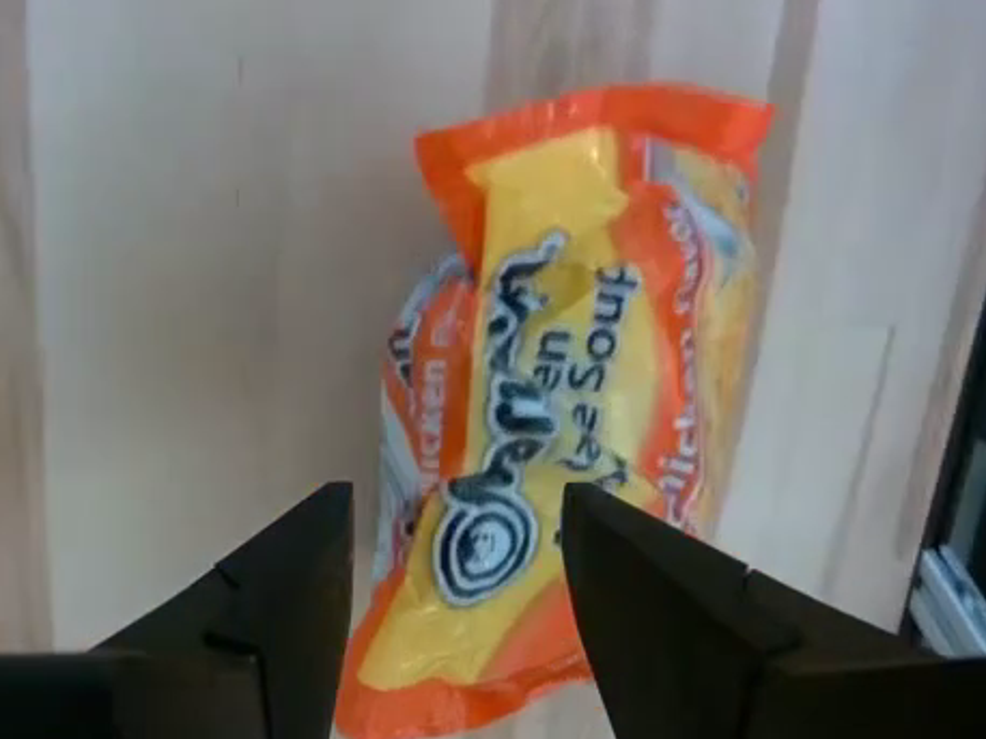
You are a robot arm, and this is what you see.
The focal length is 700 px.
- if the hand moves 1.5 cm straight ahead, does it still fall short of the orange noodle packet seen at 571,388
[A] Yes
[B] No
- A
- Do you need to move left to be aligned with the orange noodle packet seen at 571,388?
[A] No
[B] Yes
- A
